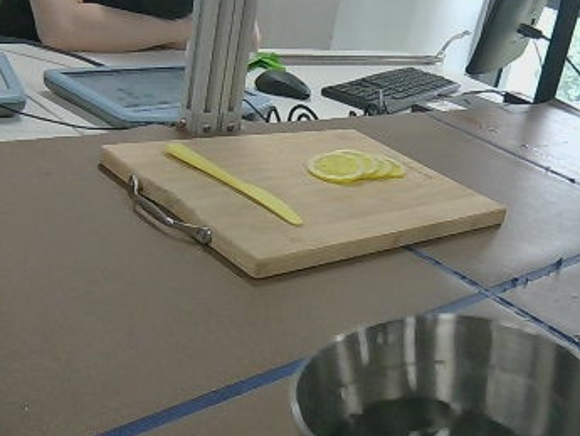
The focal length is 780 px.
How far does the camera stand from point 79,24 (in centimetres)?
144.6

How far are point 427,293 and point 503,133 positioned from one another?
1.913ft

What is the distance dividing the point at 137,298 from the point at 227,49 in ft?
1.221

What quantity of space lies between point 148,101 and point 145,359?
2.480 feet

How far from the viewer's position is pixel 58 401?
0.434 meters

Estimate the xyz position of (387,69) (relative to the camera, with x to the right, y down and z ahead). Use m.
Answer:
(0.238, -0.361, 1.897)

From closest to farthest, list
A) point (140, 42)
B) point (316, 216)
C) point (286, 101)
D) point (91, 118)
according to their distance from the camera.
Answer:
point (316, 216), point (91, 118), point (286, 101), point (140, 42)

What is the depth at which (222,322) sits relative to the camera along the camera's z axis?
53.4 cm

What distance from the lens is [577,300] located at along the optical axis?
662 mm

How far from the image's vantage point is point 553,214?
2.817ft

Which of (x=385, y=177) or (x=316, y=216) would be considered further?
(x=385, y=177)

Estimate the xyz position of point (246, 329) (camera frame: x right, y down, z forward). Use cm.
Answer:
(-2.9, 7.4, 53.0)

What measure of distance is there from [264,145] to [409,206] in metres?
0.173

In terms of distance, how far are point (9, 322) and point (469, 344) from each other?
36.3 cm

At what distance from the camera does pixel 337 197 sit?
725mm

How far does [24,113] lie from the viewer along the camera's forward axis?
107.8 centimetres

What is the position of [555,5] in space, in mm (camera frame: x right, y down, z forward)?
(522, -419, 1501)

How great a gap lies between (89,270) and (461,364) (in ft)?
1.338

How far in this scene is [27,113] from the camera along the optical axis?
1143 millimetres

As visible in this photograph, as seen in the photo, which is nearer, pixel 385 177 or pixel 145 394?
pixel 145 394

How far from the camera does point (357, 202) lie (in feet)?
2.380

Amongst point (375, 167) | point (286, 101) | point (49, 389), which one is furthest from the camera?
point (286, 101)

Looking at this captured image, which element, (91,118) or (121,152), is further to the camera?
(91,118)
